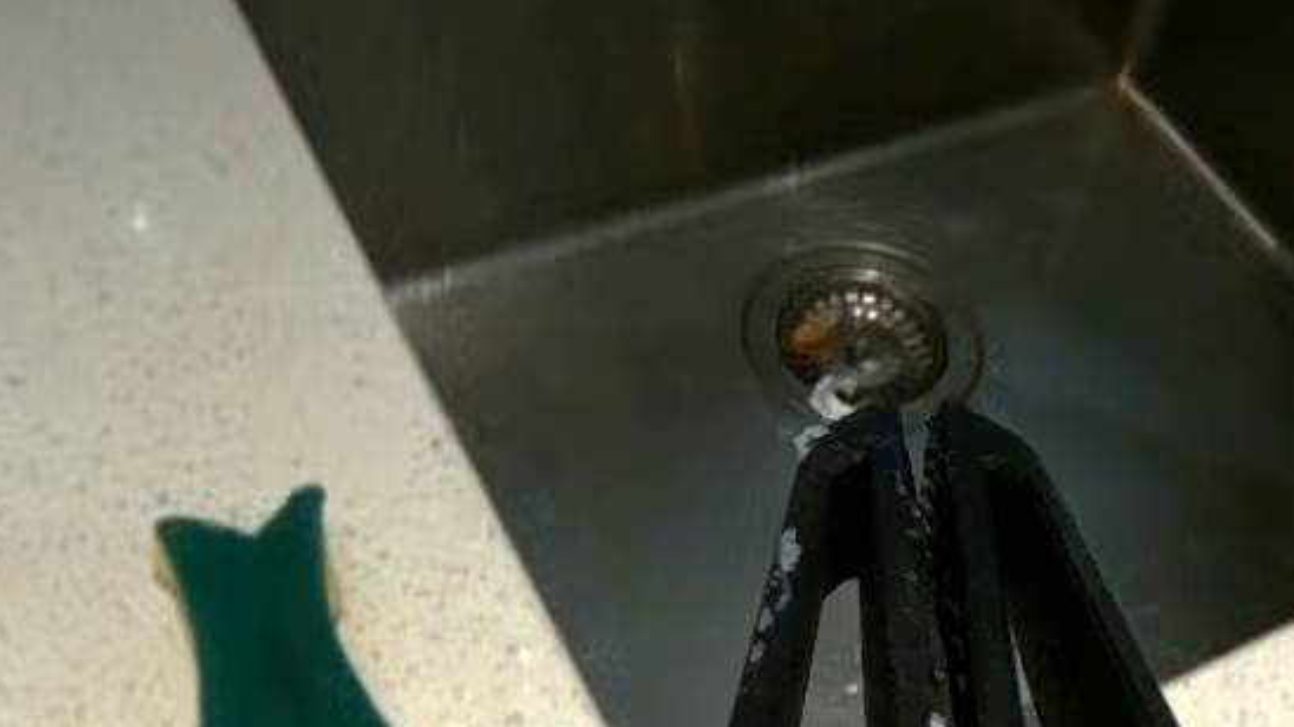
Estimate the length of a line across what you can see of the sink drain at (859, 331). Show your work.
Physical span ~ 11.4 cm
Endpoints: (744, 331), (971, 331)
Span in the image = 971 - 744 = 227 px
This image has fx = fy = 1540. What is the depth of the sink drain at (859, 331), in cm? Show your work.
Depth = focal length * physical span / span in the image = 1540 * 11.4 / 227 = 77.3 cm
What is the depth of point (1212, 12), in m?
0.820
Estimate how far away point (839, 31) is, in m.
0.735
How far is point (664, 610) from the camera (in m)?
0.655
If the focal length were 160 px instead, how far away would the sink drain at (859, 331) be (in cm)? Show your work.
Depth = focal length * physical span / span in the image = 160 * 11.4 / 227 = 8.0 cm
